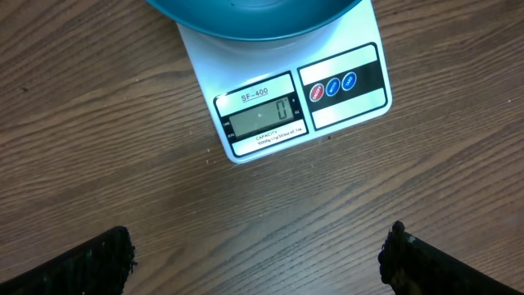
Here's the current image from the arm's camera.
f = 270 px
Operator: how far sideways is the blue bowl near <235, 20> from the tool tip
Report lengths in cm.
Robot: 2.0 cm to the left.
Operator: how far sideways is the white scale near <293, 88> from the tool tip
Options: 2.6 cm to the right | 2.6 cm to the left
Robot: 2.6 cm to the right
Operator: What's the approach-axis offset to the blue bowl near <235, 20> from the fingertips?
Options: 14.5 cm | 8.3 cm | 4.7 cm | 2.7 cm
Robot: 14.5 cm
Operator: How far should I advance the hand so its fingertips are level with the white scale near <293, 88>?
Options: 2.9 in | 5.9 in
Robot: 5.9 in
